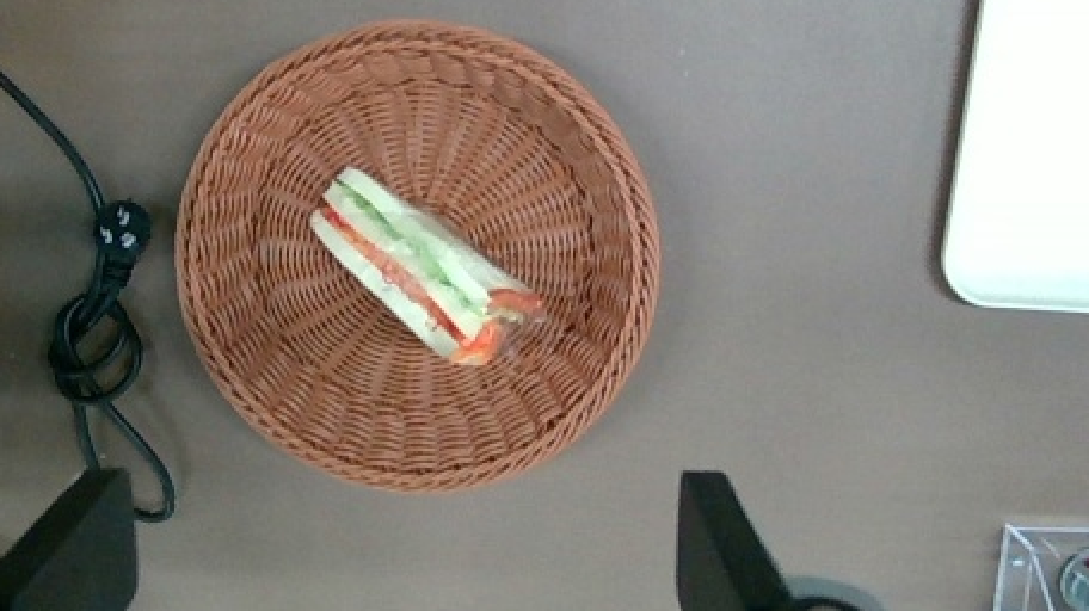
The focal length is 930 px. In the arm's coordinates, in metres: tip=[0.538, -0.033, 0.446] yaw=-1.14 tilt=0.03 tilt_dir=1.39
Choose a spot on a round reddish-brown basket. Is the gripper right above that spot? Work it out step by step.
Round reddish-brown basket: at (474, 127)
Where the gripper would land: (480, 170)
Offset right in the picture: about -0.005 m
Offset up in the picture: about 0.028 m
Picture right, in the arm's axes = (cos(yaw), sin(yaw)) = (cos(-1.14), sin(-1.14)) = (0.418, -0.909)
Picture up, in the arm's axes = (-sin(yaw), cos(yaw)) = (0.909, 0.418)
Move = offset right * picture right + offset up * picture up = -0.005 * (0.418, -0.909) + 0.028 * (0.909, 0.418) = (0.023, 0.016) m
New position = tip + move = (0.538, -0.033) + (0.023, 0.016) = (0.561, -0.017) m
Length of the move = sqrt(0.023^2 + 0.016^2) = 0.028 m
Lined up (within 0.02 m)? 0.028 >= 0.02, so no
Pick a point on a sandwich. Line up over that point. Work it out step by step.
Sandwich: at (459, 304)
Where the gripper would land: (480, 170)
Offset right in the picture: about -0.009 m
Offset up in the picture: about -0.058 m
Picture right, in the arm's axes = (cos(yaw), sin(yaw)) = (cos(-1.14), sin(-1.14)) = (0.418, -0.909)
Picture up, in the arm's axes = (-sin(yaw), cos(yaw)) = (0.909, 0.418)
Move = offset right * picture right + offset up * picture up = -0.009 * (0.418, -0.909) + (-0.058) * (0.909, 0.418) = (-0.056, -0.016) m
New position = tip + move = (0.538, -0.033) + (-0.056, -0.016) = (0.482, -0.049) m
Length of the move = sqrt((-0.056)^2 + (-0.016)^2) = 0.058 m
Lined up already (within 0.02 m)? 0.058 >= 0.02, so no
